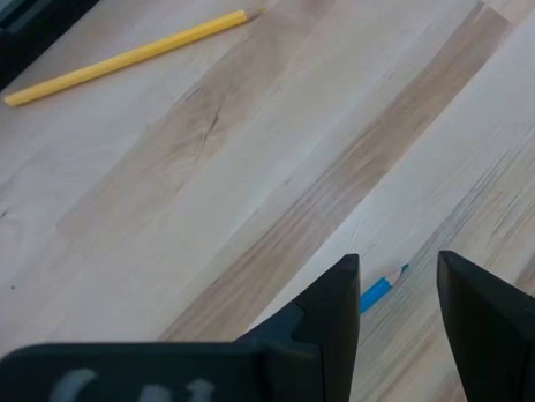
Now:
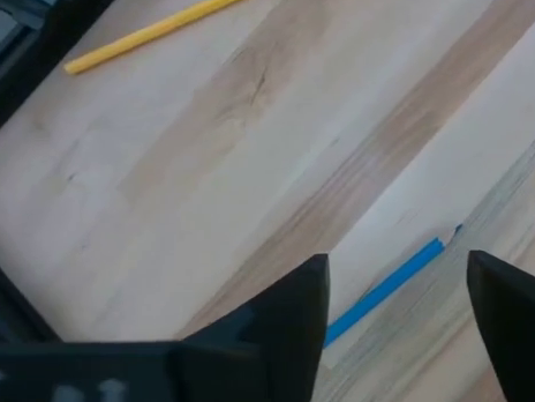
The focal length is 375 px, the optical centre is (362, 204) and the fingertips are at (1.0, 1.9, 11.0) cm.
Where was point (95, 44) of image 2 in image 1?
[41, 76]
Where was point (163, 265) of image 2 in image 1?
[104, 306]
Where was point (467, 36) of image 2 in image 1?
[414, 84]
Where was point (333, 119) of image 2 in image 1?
[286, 159]
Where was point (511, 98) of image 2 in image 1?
[454, 143]
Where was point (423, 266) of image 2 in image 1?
[371, 305]
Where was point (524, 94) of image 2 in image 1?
[465, 139]
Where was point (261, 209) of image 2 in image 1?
[211, 248]
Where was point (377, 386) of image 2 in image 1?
out of view
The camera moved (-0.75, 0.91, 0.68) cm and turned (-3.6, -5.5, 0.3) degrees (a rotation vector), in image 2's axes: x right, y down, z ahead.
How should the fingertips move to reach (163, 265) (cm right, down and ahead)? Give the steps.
In image 1: (104, 306)
Lens distortion: small, but there's too little parallax to triangulate reliably
Estimated depth ≈ 22.1 cm
Right of the camera = (x - centre x) * depth / focal length = (163 - 362) * 22.1 / 375 = -11.7 cm
Down from the camera = (y - centre y) * depth / focal length = (265 - 204) * 22.1 / 375 = 3.6 cm
From the fingertips = (right, down, depth) - fingertips = (-11.7, 3.6, 22.1) - (1.0, 1.9, 11.0) = (-12.7, 1.7, 11.1) cm
Between the fingers? no
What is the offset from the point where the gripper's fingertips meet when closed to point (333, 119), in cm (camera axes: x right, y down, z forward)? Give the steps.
In image 1: (286, 159)
Lens distortion: small
Corrected for the turn = (286, 159) rotated by (3.6, 5.5, -0.3) degrees = (322, 136)
Disparity in y = 136 - 119 = 17 px
Pixels from centre = 136 - 204 = -68 px
Depth = (focal length * move down - pixels from centre * move ahead) / disparity = (375 * 0.91 - (-68) * 0.68) / 17 = (341.25 - (-46.24)) / 17 = 387.49 / 17 = 22.8 cm
Right of the camera = (x - centre x) * depth / focal length = (333 - 362) * 22.8 / 375 = -1.8 cm
Down from the camera = (y - centre y) * depth / focal length = (119 - 204) * 22.8 / 375 = -5.2 cm
From the fingertips = (right, down, depth) - fingertips = (-1.8, -5.2, 22.8) - (1.0, 1.9, 11.0) = (-2.8, -7.1, 11.8) cm
Between the fingers? no
